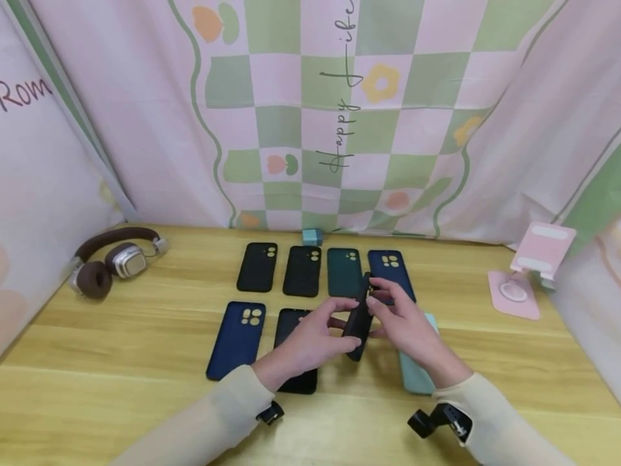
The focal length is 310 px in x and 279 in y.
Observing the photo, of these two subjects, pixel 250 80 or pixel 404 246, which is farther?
pixel 404 246

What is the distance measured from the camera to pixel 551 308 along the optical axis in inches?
24.94

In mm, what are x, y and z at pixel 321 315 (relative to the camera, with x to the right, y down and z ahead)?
(15, 130, 442)

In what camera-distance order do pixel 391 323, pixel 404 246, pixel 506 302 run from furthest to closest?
pixel 404 246
pixel 506 302
pixel 391 323

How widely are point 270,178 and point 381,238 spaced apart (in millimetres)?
324

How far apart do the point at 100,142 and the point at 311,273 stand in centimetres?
53.8

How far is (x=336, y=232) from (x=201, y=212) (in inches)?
13.51

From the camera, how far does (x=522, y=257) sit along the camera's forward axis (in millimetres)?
609

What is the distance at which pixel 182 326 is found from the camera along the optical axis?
0.555 m

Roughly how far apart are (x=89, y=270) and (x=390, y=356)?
1.927ft

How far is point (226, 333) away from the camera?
556 millimetres

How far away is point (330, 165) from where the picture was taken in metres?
0.605

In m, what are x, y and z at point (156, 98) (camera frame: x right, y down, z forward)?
(-0.270, -0.262, 0.528)

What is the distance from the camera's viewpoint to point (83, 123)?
59.0cm

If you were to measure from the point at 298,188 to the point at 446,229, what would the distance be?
14.05 inches

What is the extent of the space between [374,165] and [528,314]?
0.437 metres

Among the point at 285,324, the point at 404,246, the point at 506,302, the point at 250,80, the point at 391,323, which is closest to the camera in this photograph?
the point at 391,323

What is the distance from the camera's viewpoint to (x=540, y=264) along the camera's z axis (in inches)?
23.69

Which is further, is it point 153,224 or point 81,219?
point 153,224

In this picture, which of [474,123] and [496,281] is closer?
[474,123]

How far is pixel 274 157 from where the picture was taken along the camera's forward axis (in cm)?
62.1

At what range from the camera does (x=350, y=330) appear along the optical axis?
1.520 ft

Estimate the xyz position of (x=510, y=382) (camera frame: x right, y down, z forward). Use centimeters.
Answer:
(31.9, 26.6, 51.1)
